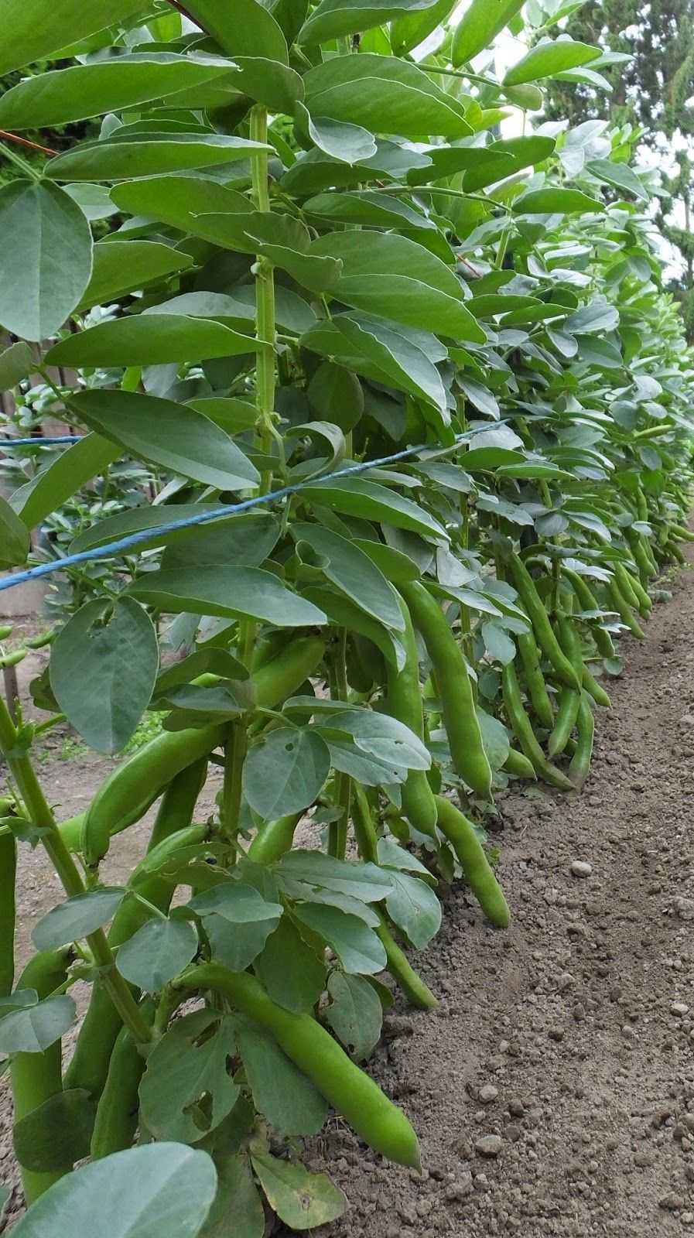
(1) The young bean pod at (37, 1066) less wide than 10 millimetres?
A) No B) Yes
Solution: A)
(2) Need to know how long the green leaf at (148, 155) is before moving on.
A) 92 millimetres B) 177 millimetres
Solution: A)
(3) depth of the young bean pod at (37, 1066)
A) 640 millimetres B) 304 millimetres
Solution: A)
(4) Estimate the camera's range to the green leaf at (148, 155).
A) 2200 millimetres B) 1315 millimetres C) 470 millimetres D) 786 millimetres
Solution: C)
